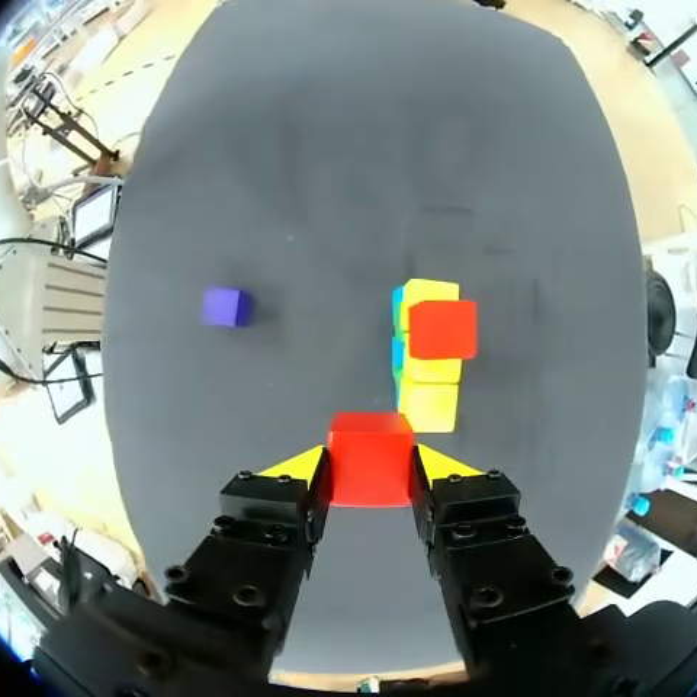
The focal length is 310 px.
Suppose a radar at the camera lens pinged once. Would the echo off the placed red cube seen at x=443, y=328 arrive before the echo off the held red cube seen at x=369, y=443? -> no
Does the held red cube seen at x=369, y=443 miss out on being the more distant of it and the placed red cube seen at x=443, y=328 from the lens? -> yes
